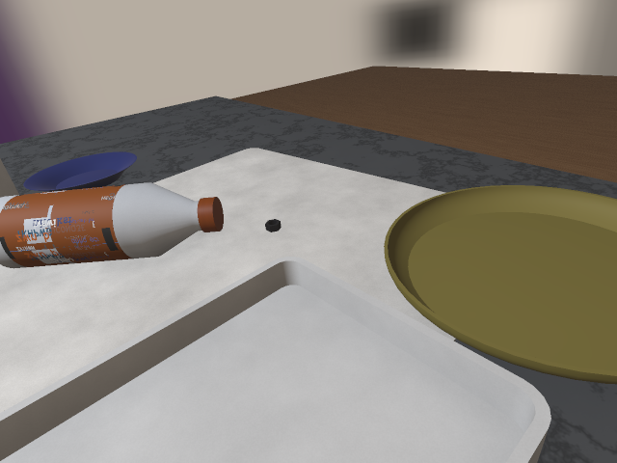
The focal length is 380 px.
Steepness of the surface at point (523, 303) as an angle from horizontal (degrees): 0 degrees
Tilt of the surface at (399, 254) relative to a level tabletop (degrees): 38 degrees
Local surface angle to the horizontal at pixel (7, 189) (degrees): 90 degrees
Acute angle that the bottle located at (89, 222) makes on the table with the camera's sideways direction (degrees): 1 degree
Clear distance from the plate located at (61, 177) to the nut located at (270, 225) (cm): 26 cm
